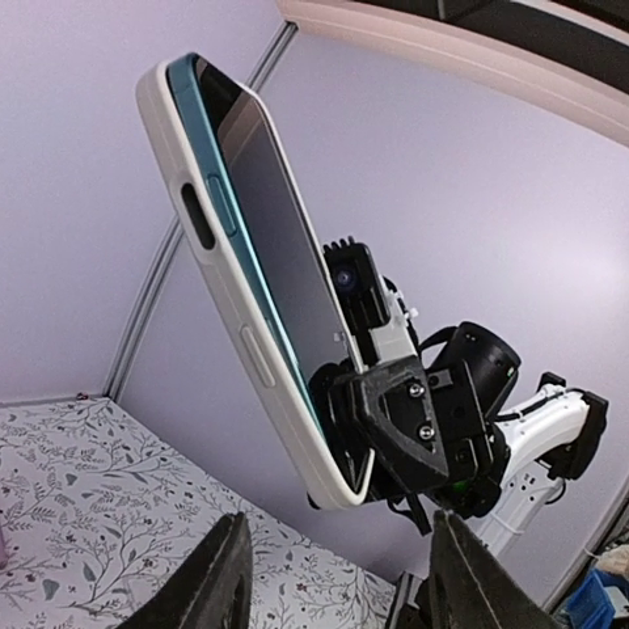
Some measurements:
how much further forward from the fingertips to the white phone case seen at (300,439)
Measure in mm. Approx. 48 mm
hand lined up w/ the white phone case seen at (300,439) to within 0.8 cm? No
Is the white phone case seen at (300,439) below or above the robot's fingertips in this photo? Above
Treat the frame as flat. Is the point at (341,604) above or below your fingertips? Below
